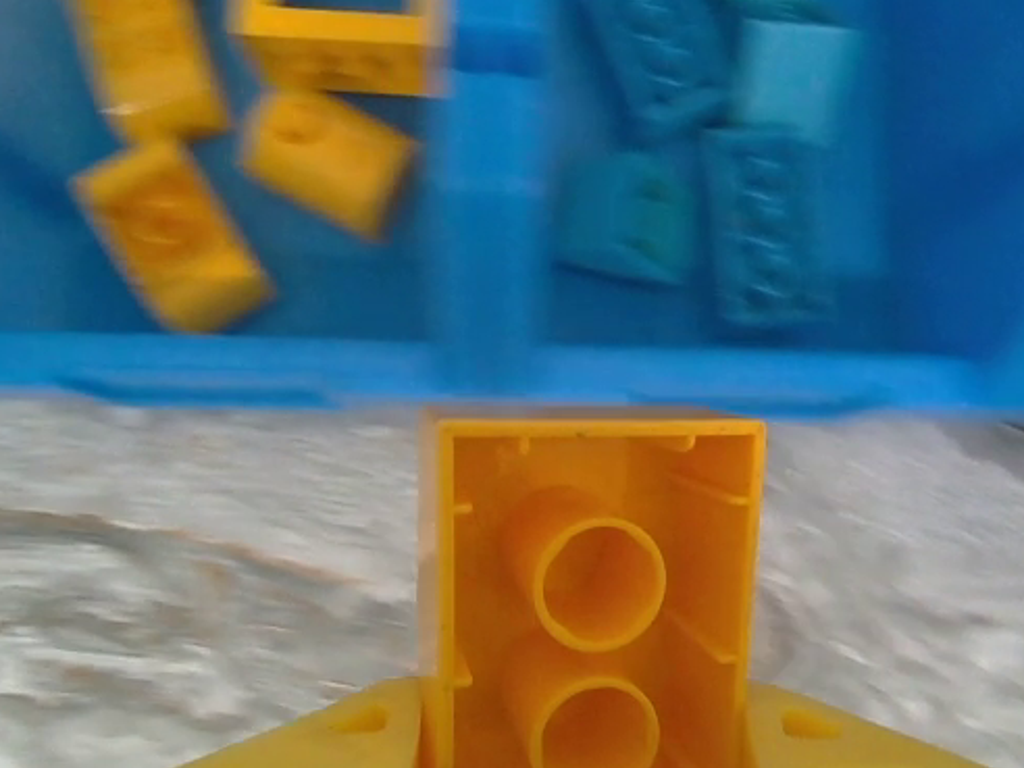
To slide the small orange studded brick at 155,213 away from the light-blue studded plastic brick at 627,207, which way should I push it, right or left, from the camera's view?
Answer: Left
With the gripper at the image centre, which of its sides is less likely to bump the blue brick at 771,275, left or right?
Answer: Left
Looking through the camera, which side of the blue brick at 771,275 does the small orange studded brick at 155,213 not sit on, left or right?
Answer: Right
